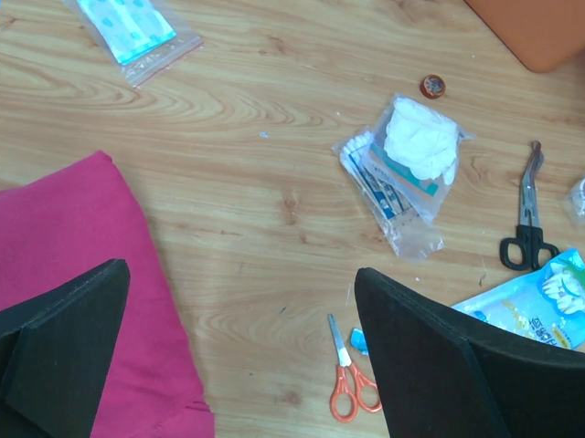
**Question:** How far is it from the fingertips to the small teal packet at x=550, y=306, in centimetres?
**Answer:** ~36.8 cm

**Question:** Fingertips to the pink cloth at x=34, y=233, what's the distance, in centimetres?
**Answer:** ~21.4 cm

